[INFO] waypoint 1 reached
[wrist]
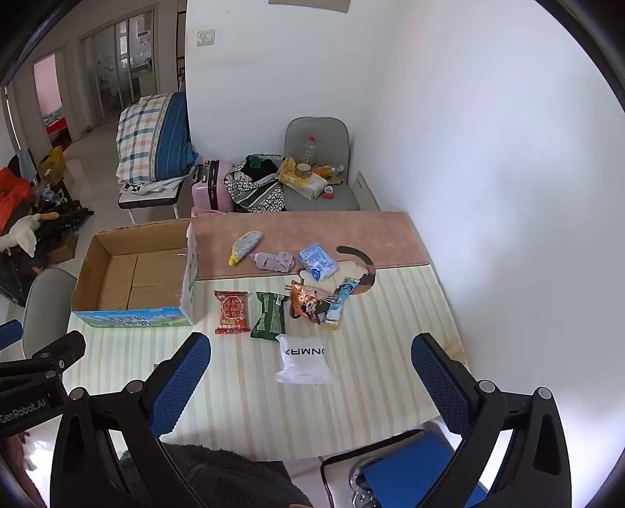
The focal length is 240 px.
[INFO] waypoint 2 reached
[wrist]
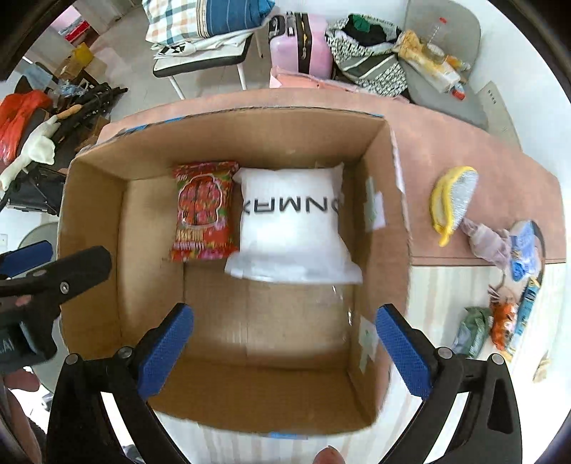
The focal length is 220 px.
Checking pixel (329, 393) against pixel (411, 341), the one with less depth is pixel (411, 341).
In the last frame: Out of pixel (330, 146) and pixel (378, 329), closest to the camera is pixel (378, 329).
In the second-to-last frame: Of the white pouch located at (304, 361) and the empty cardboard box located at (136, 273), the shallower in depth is the white pouch.
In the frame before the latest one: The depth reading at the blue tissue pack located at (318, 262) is 64.3 centimetres.
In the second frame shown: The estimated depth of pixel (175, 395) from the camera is 15.5 centimetres.
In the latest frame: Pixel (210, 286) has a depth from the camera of 23.9 centimetres.
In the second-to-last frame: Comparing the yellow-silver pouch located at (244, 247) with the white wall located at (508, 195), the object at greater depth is the yellow-silver pouch.
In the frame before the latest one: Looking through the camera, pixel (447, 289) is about 68.4 centimetres away.
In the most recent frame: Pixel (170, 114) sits 26.2 centimetres from the camera.
